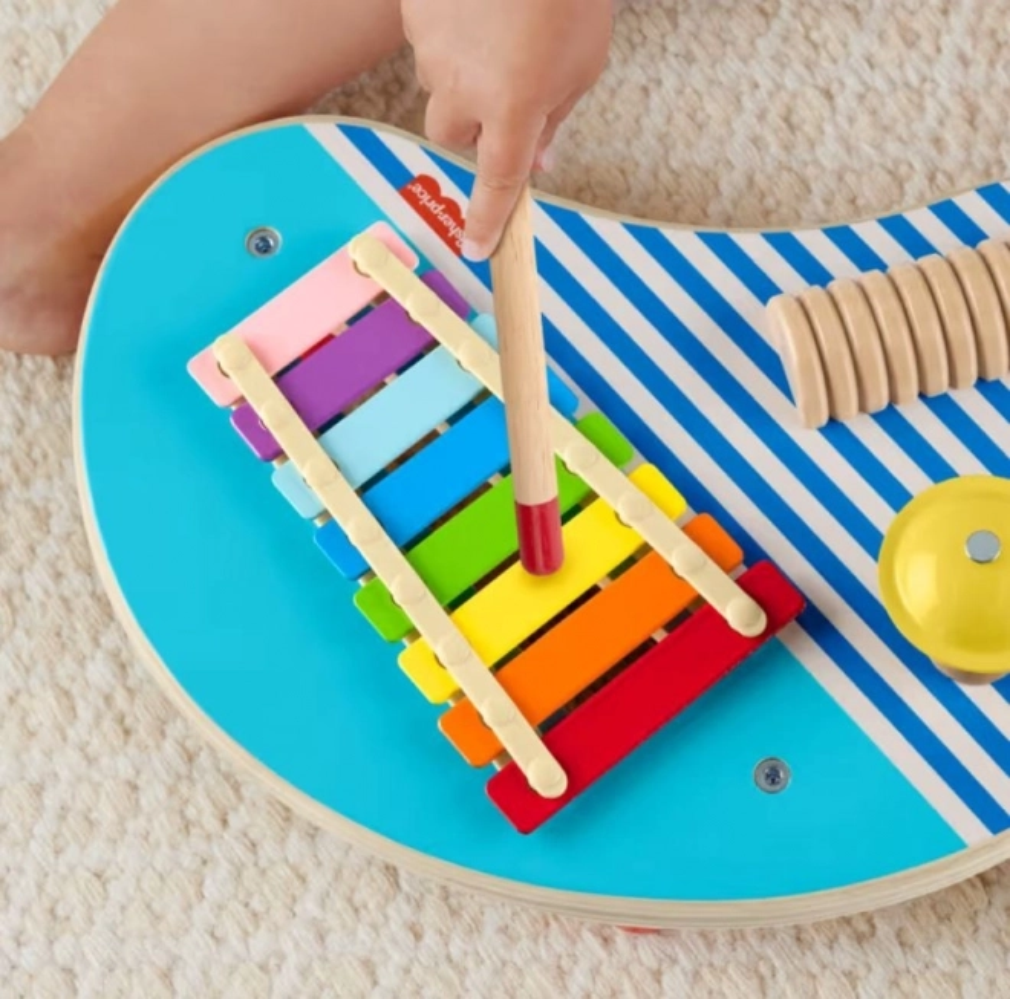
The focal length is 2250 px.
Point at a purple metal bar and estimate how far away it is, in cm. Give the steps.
Location: (348, 366)
Edge pixels: (247, 439), (455, 289)
Apparent size = sqrt((455 - 247)^2 + (439 - 289)^2) = 256 px
Real size: about 7.8 cm
Depth = focal length * real size / apparent size = 2250 * 7.8 / 256 = 68.6 cm
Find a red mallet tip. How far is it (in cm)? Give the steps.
Location: (540, 537)
Edge pixels: (537, 504), (544, 574)
Apparent size = sqrt((544 - 537)^2 + (574 - 504)^2) = 70 px
Real size: about 1.9 cm
Depth = focal length * real size / apparent size = 2250 * 1.9 / 70 = 61.1 cm
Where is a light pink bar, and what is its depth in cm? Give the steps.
Location: (302, 314)
Edge pixels: (204, 387), (403, 240)
Apparent size = sqrt((403 - 204)^2 + (387 - 240)^2) = 247 px
Real size: about 7.6 cm
Depth = focal length * real size / apparent size = 2250 * 7.6 / 247 = 69.2 cm
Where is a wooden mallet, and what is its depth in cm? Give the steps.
Location: (527, 393)
Edge pixels: (524, 185), (542, 574)
Apparent size = sqrt((542 - 524)^2 + (574 - 185)^2) = 389 px
Real size: about 9.5 cm
Depth = focal length * real size / apparent size = 2250 * 9.5 / 389 = 54.9 cm
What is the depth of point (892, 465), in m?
0.672
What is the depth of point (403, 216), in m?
0.709
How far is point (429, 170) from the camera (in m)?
0.714
